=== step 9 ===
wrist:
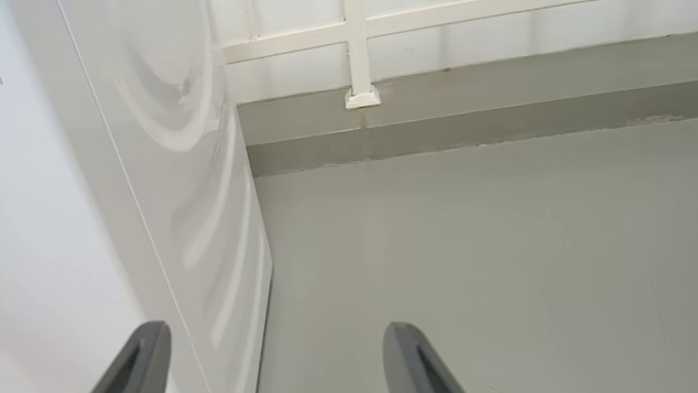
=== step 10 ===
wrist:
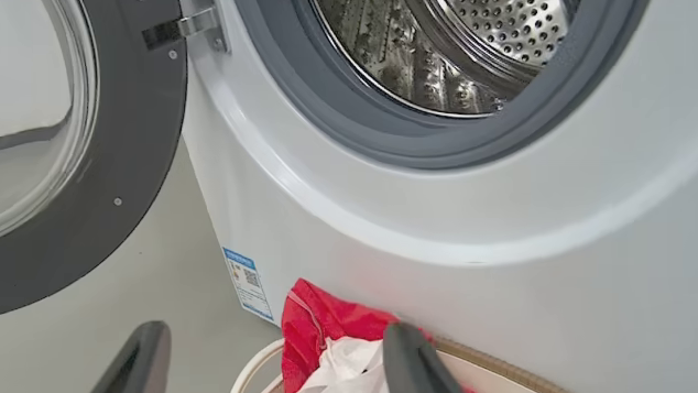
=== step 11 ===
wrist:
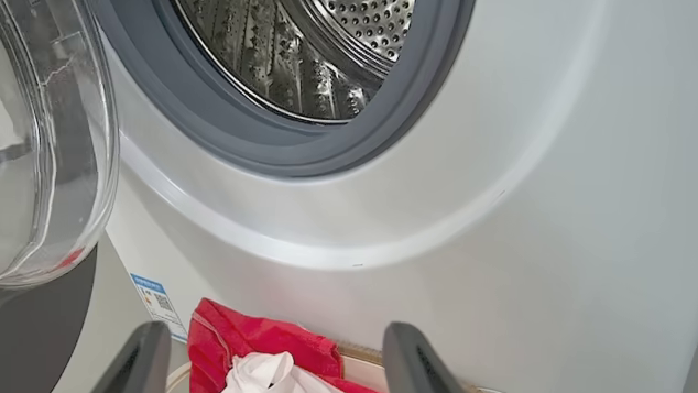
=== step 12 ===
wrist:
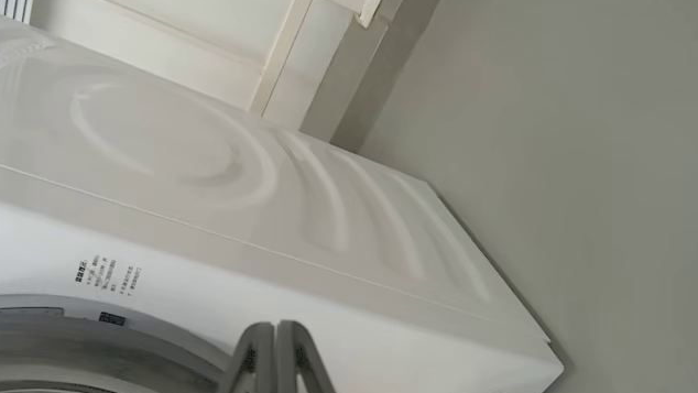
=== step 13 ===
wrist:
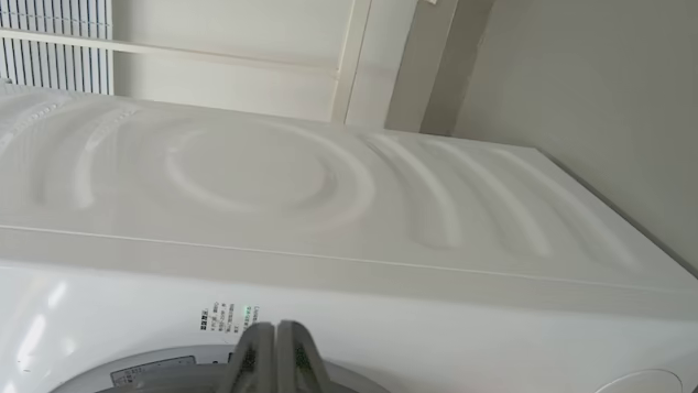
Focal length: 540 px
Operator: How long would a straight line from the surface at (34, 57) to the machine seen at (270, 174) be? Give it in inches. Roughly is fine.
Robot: 40
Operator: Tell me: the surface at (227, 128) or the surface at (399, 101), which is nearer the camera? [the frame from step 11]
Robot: surface at (399, 101)
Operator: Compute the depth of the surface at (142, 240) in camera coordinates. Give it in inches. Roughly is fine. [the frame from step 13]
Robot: 18
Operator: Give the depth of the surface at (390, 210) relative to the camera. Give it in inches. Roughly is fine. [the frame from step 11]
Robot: 17
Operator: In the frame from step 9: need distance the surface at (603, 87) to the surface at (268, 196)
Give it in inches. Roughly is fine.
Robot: 28
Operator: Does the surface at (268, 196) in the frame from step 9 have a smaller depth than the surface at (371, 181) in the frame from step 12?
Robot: No
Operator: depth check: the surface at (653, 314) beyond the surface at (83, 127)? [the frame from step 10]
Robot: No
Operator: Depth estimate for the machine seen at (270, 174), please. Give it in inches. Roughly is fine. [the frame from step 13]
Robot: 26
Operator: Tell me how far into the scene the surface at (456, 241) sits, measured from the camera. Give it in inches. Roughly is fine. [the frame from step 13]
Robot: 22
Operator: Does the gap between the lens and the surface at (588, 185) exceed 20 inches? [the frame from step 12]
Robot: Yes
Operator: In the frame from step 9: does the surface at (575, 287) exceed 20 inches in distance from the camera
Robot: Yes
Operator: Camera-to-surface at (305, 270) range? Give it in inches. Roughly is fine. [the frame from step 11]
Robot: 19
